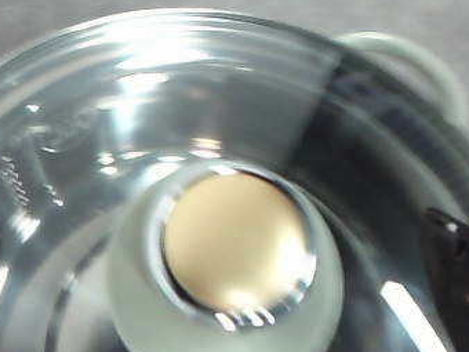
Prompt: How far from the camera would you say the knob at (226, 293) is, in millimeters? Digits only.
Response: 164

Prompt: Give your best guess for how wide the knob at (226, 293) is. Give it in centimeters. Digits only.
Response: 4.0

